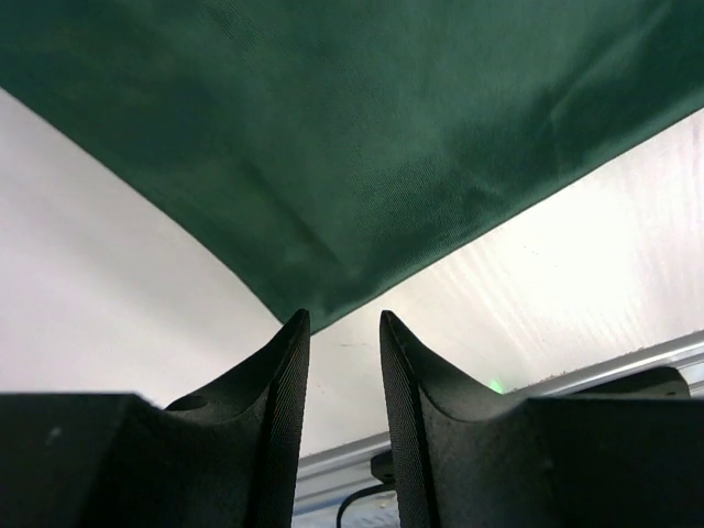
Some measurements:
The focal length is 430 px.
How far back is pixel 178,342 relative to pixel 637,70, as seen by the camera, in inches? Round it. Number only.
3
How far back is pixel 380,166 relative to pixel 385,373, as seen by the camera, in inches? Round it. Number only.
1
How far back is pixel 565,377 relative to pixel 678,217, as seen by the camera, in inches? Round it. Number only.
3
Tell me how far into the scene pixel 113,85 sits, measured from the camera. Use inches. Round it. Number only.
5
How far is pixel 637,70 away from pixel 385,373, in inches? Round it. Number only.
5
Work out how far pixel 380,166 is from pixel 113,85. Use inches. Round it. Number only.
3
